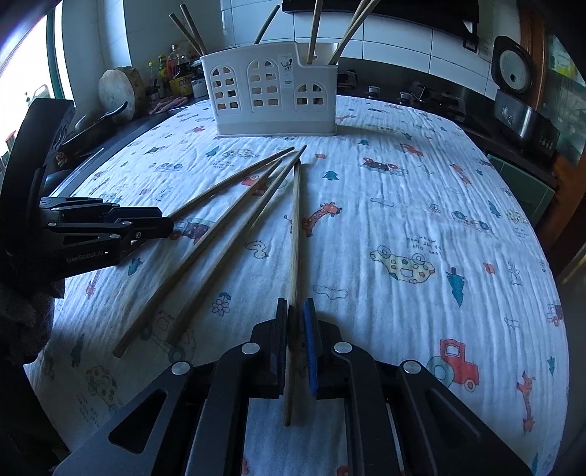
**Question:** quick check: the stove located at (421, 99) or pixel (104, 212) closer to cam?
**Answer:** Pixel (104, 212).

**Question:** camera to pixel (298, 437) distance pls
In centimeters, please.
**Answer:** 8.4 cm.

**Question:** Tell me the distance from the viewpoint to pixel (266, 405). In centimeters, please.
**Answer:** 9.6 cm.

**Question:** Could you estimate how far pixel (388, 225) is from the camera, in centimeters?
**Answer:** 17.4 cm.

